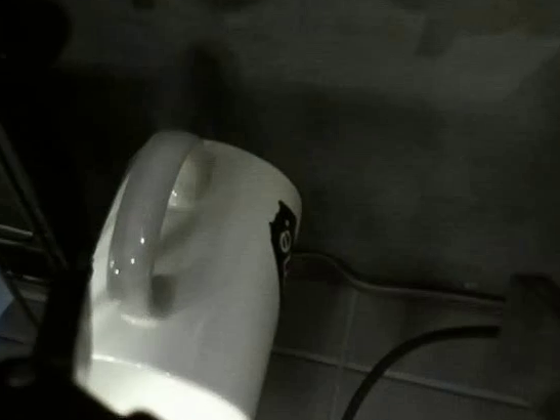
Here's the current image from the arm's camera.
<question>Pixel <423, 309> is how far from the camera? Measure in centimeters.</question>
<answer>38.9 cm.</answer>
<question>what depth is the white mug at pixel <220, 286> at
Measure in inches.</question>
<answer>11.2 in.</answer>
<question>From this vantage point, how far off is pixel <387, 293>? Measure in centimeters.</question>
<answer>38.9 cm.</answer>
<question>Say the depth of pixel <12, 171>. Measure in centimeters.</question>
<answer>28.4 cm.</answer>
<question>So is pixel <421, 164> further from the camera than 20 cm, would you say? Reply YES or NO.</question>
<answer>YES.</answer>
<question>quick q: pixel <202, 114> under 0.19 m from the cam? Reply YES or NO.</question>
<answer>NO.</answer>
